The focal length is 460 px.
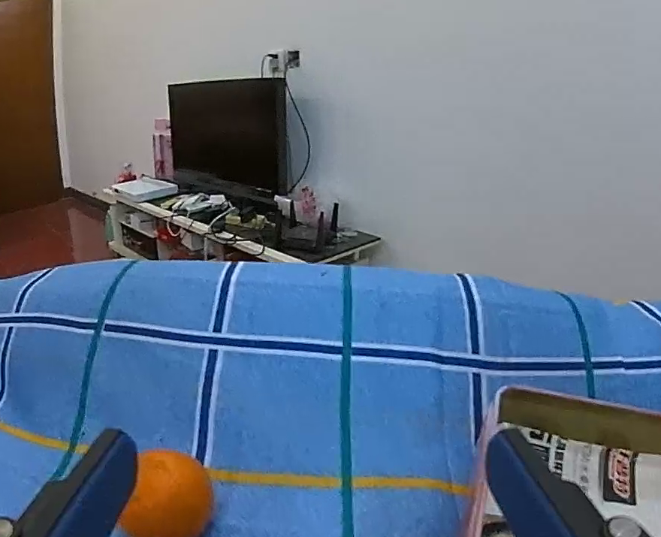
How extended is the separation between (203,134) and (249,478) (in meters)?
1.89

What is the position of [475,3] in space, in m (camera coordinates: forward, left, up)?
(1.136, -0.425, 0.780)

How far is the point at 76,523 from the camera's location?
0.07 metres

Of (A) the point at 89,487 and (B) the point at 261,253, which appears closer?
(A) the point at 89,487

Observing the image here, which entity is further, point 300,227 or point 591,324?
point 300,227

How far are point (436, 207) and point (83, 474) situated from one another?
141.6 centimetres

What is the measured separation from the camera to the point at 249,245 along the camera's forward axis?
1.47 m

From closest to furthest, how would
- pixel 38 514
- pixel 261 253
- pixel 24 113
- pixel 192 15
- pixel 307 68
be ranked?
pixel 38 514, pixel 261 253, pixel 307 68, pixel 192 15, pixel 24 113

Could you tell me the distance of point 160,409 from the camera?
0.24 meters

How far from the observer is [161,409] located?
23.8 centimetres

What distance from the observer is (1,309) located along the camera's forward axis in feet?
0.91

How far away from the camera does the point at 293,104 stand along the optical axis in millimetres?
1701

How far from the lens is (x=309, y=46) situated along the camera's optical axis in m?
1.57

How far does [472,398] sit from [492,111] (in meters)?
1.16

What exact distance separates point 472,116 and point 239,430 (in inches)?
49.09

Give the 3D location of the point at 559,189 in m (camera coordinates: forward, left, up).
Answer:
(1.139, -0.628, 0.226)

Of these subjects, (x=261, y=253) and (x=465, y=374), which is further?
(x=261, y=253)

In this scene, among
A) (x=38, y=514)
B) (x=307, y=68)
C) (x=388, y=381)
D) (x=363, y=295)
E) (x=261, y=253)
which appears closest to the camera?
(x=38, y=514)

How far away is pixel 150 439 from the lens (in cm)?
22.7

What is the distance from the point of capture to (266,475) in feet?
0.70

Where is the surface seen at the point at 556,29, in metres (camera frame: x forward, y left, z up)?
(1.009, -0.610, 0.652)

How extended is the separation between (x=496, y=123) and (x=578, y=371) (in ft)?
3.67

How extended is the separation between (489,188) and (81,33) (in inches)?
133.21
